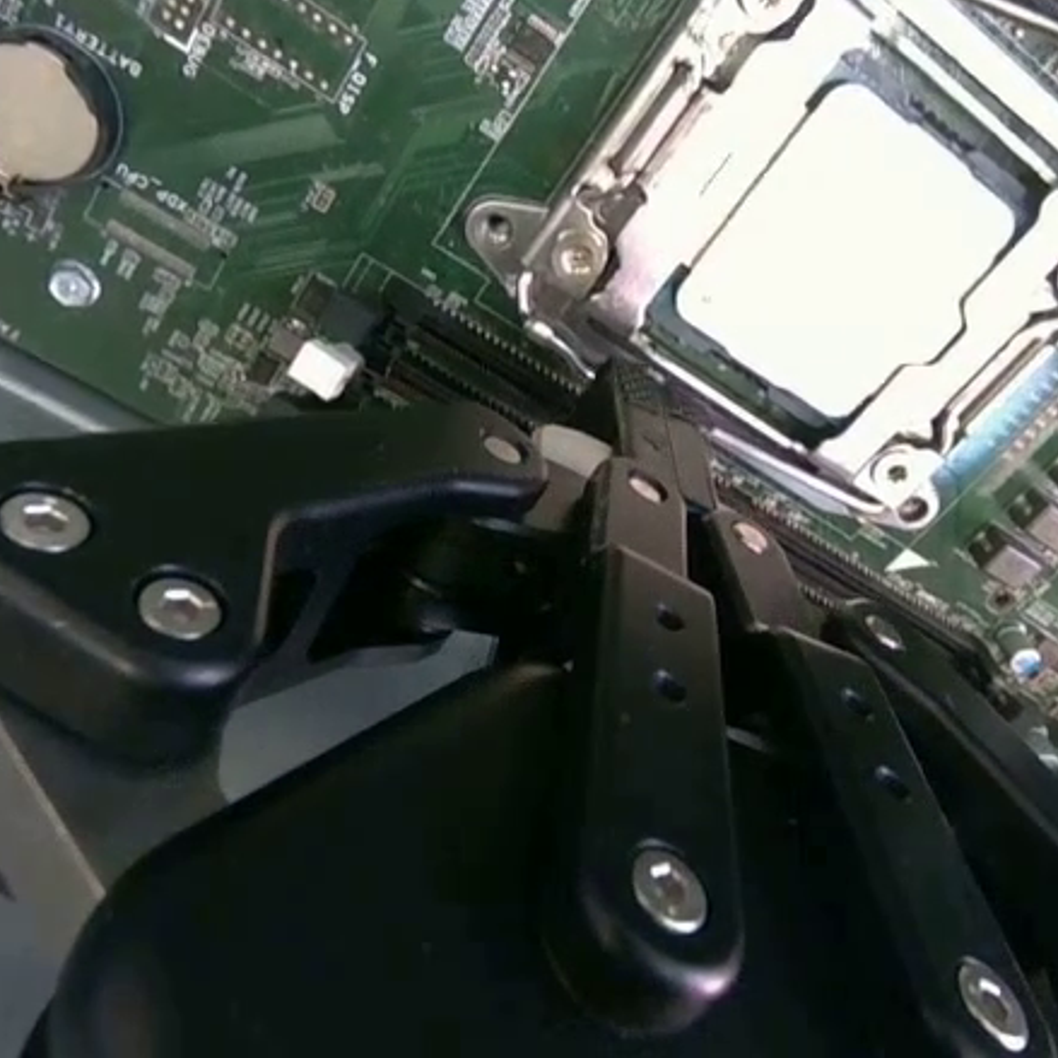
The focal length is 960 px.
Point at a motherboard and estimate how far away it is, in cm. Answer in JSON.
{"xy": [996, 316], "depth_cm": 15.7}
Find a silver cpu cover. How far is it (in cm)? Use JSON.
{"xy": [830, 249], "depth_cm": 14.8}
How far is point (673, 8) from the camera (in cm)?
13.8
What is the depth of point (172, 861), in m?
0.057
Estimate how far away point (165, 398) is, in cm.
16.7
